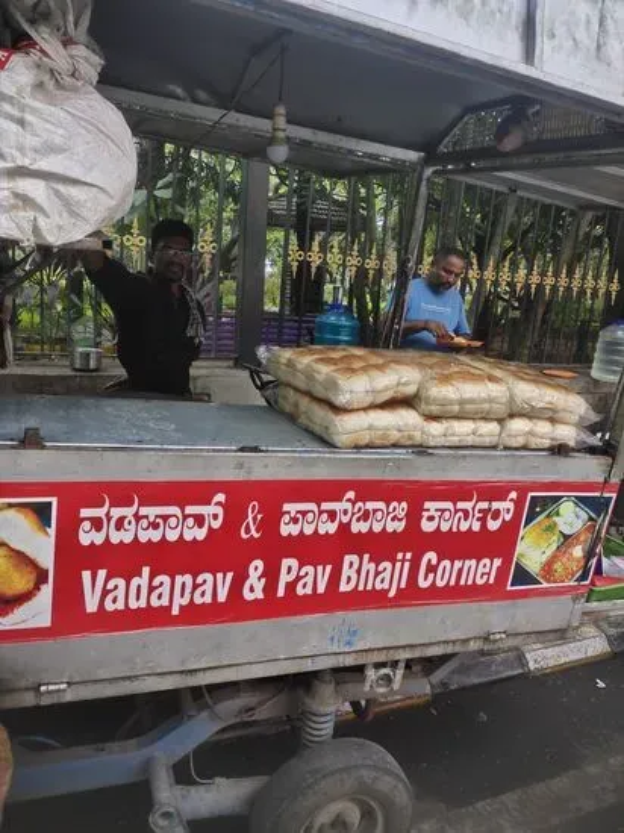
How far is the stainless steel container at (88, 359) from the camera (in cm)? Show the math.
Edge pixels: (70, 359), (102, 359)
Physical size: about 20.8 cm
Size in the image = 102 - 70 = 32 px
Focal length: about 660 px
Distance from the camera = focal length * physical size / size in the image = 660 * 20.8 / 32 = 429.0 cm
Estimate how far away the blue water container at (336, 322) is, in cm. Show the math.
Edge pixels: (313, 325), (359, 325)
Physical size: about 33.4 cm
Size in the image = 359 - 313 = 46 px
Distance from the camera = focal length * physical size / size in the image = 660 * 33.4 / 46 = 479.2 cm
